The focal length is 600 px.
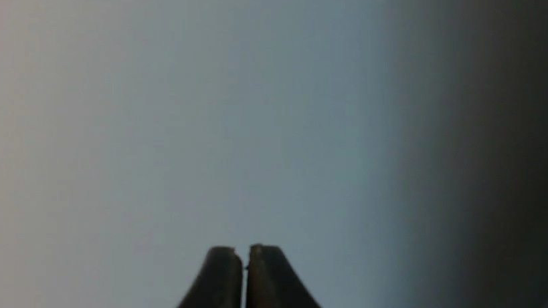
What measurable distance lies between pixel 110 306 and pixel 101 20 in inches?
8.08

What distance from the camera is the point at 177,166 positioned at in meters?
0.470

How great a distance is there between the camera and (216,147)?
49.8cm

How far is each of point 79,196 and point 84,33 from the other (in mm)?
112

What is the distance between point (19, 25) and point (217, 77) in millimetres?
169

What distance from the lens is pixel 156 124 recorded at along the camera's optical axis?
450 millimetres

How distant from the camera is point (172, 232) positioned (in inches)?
18.52

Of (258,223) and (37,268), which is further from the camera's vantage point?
(258,223)

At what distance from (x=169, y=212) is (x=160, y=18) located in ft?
0.490

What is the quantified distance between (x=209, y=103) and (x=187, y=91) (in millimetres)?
26

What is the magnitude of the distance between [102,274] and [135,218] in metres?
0.047

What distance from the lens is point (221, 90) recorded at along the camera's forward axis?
49.6 centimetres

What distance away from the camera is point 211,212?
19.78 inches

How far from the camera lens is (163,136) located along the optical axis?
0.456 m

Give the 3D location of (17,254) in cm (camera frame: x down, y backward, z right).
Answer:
(6.4, -37.9, -16.4)

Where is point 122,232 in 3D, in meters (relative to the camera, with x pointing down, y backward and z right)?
(0.058, -0.436, -0.110)

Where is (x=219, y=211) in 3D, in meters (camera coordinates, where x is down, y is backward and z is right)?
(0.049, -0.509, -0.046)

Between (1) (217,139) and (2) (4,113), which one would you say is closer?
(2) (4,113)

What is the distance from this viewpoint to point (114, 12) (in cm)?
41.0

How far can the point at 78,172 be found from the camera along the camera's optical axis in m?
0.405

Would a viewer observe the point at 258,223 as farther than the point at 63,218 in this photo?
Yes
